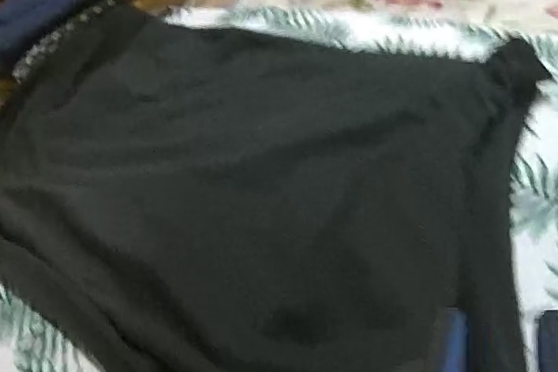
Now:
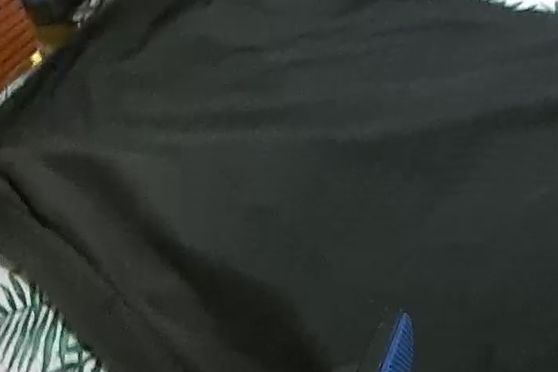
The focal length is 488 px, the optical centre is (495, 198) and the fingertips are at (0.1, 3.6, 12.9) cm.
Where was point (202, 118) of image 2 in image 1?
[116, 156]
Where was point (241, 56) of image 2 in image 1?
[143, 105]
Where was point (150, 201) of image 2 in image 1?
[82, 218]
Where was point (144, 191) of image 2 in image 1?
[77, 212]
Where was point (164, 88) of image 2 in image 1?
[87, 134]
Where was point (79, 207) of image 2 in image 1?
[34, 225]
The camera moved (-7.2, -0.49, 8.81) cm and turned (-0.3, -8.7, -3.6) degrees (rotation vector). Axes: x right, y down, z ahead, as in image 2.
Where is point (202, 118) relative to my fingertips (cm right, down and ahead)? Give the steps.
Match in image 1: (116, 156)
Lens distortion: too large to triangulate
Estimated depth ≈ 22.6 cm
Right of the camera ≈ -15.7 cm
Down from the camera ≈ -4.3 cm
Offset = (right, down, depth) - fingertips = (-15.7, -4.3, 22.6) - (0.1, 3.6, 12.9) = (-15.8, -7.9, 9.7) cm
Between the fingers? no
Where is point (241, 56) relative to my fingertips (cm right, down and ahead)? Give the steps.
Match in image 1: (143, 105)
Lens distortion: too large to triangulate
Estimated depth ≈ 27.3 cm
Right of the camera ≈ -16.2 cm
Down from the camera ≈ -9.1 cm
Offset = (right, down, depth) - fingertips = (-16.2, -9.1, 27.3) - (0.1, 3.6, 12.9) = (-16.3, -12.7, 14.4) cm
Between the fingers? no
